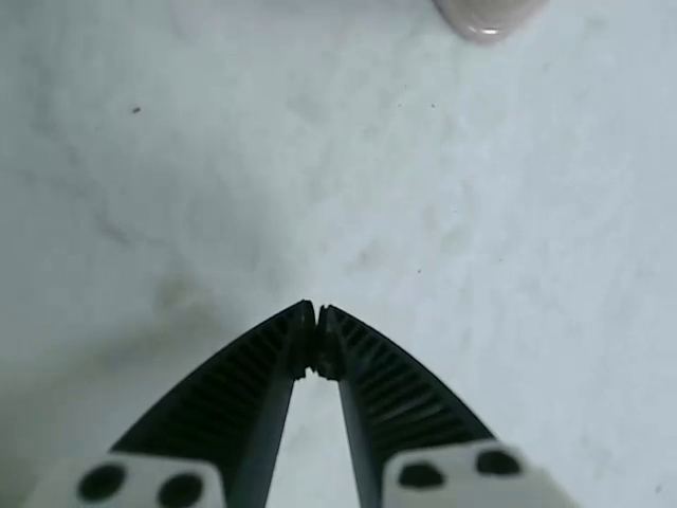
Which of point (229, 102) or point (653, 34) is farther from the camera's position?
point (653, 34)

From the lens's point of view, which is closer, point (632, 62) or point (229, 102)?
point (229, 102)

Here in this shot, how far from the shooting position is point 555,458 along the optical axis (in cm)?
21.4

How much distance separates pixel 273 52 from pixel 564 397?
0.189 metres

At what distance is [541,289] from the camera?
0.688ft

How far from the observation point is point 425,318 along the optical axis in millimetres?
185

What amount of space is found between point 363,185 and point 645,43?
7.08 inches

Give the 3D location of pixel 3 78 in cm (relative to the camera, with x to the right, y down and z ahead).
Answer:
(-9.5, -4.8, 13.1)

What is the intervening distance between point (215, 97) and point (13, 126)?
56mm

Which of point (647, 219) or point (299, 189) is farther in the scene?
point (647, 219)

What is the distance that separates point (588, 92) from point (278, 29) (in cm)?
14.9

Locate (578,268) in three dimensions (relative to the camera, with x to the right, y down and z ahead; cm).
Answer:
(10.5, 0.6, 21.9)

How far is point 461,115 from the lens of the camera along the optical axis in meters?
0.192

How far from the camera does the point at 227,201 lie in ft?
0.507

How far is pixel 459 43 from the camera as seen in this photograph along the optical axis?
19.3 cm

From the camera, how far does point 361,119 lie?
0.570 feet

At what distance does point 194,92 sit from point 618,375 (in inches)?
8.86

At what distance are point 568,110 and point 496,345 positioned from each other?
11.1 centimetres

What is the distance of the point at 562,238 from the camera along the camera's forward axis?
215mm

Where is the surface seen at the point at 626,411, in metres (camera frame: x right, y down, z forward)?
(0.135, 0.077, 0.234)

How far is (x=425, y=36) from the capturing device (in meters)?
0.186
